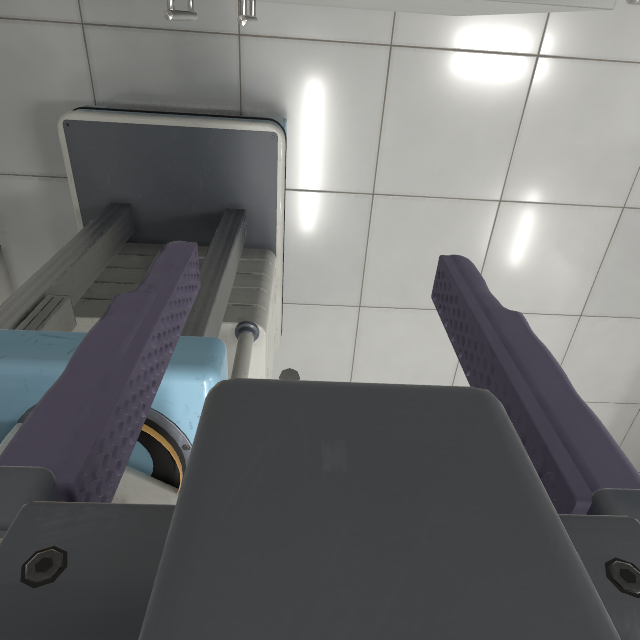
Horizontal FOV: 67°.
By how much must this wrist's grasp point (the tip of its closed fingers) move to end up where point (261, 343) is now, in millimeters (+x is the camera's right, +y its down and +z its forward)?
(-125, 68, 876)

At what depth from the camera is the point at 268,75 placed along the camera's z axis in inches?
52.30

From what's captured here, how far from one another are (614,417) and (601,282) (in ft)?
2.23

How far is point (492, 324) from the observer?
0.414 feet

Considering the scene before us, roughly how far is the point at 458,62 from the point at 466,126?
0.562 ft

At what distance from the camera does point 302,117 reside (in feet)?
4.55

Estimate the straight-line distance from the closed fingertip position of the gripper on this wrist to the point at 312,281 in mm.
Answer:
1498

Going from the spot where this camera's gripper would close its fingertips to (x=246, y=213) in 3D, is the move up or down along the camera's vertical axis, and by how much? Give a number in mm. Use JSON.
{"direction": "up", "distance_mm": 268}

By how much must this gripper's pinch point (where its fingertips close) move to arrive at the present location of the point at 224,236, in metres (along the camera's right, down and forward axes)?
(-0.221, -0.176, 0.959)

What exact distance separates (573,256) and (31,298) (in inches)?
62.15

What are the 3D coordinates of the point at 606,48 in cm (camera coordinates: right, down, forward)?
(77.5, -73.4, 131.4)

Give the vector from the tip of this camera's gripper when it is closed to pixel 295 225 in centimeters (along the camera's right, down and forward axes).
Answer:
(-7.8, -28.5, 138.7)

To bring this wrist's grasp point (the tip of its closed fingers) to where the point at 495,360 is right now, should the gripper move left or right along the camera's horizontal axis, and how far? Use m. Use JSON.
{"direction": "right", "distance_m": 0.042}

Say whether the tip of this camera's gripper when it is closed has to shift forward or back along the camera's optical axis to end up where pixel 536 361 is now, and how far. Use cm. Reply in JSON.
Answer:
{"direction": "back", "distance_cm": 5.6}

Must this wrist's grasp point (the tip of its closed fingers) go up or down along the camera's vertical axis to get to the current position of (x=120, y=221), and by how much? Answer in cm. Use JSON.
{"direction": "up", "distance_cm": 22.7}

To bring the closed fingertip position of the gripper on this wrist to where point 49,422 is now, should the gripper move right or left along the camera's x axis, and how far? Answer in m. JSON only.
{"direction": "left", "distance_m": 0.048}

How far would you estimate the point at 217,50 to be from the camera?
1294mm

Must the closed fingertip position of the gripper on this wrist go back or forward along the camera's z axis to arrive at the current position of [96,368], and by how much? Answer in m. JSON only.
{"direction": "back", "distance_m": 0.067}

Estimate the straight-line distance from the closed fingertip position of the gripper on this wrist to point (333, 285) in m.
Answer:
1.51

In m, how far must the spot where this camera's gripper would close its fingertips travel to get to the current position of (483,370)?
0.07
